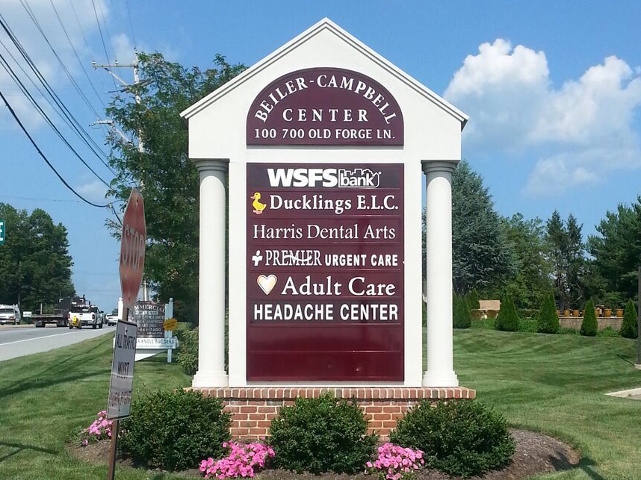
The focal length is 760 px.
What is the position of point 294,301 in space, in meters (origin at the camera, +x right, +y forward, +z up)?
(-0.34, 9.86, -0.81)

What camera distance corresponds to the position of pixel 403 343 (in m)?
9.81

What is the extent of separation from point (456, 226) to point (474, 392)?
48.5 meters

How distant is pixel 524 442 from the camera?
9919 millimetres

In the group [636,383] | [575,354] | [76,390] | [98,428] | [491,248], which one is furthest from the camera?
[491,248]

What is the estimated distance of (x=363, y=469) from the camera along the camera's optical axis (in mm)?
8340

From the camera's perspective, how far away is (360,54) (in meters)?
10.2

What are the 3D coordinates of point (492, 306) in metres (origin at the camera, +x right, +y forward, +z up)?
(12.10, 53.01, -4.67)

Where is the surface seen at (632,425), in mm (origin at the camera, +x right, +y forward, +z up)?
(5104, 12332, -3032)

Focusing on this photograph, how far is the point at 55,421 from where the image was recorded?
11.9 m

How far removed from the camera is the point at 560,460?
937cm

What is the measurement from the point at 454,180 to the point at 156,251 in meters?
41.1

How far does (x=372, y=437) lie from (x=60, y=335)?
138 feet

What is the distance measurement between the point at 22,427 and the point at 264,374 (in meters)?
4.14

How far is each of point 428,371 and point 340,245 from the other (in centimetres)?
201

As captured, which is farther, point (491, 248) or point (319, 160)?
point (491, 248)

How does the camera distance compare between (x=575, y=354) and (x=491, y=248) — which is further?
(x=491, y=248)

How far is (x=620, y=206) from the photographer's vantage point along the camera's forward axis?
7074 cm

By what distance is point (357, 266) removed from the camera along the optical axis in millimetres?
9888

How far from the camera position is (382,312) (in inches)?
387

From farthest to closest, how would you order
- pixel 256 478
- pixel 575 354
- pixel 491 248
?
pixel 491 248, pixel 575 354, pixel 256 478

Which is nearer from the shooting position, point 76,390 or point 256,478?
point 256,478

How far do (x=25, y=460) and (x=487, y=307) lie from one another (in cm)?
4638
